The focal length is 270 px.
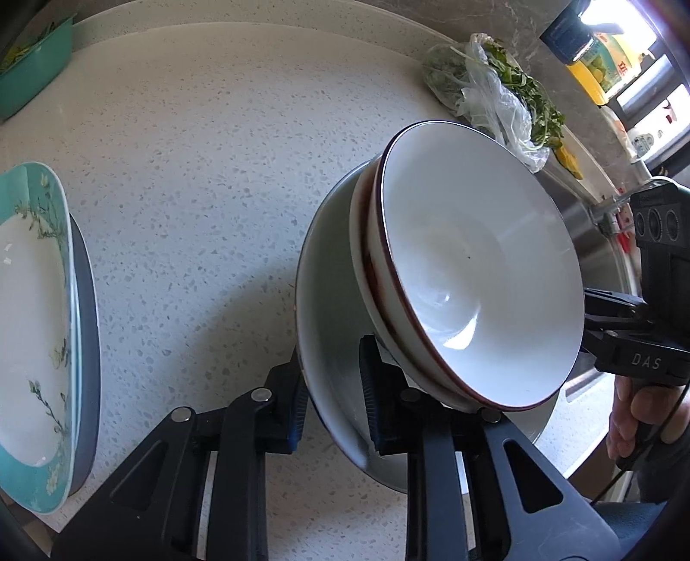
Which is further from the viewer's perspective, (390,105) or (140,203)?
(390,105)

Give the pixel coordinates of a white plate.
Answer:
[332,337]

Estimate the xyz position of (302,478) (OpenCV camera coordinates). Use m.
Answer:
(-0.023, 0.117, 0.129)

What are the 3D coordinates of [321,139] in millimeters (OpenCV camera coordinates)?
(-16, -122, 202)

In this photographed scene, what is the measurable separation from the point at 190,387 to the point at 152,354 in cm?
3.0

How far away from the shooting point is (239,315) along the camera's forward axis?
148 mm

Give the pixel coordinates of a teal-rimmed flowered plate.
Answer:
[39, 328]

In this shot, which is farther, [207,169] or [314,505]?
[207,169]

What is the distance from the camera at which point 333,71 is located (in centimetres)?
24.1

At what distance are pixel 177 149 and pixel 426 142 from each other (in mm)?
177

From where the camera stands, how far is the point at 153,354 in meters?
0.124

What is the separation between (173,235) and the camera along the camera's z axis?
0.476 ft

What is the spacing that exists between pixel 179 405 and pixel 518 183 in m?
0.239

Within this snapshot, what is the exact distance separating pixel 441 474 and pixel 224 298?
0.462ft

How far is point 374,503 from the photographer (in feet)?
0.443

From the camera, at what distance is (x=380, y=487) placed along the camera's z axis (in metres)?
0.141

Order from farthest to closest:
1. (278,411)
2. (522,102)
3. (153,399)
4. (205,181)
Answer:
(522,102), (205,181), (153,399), (278,411)

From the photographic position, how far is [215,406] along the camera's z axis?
0.129 metres

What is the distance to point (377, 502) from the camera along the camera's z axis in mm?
136
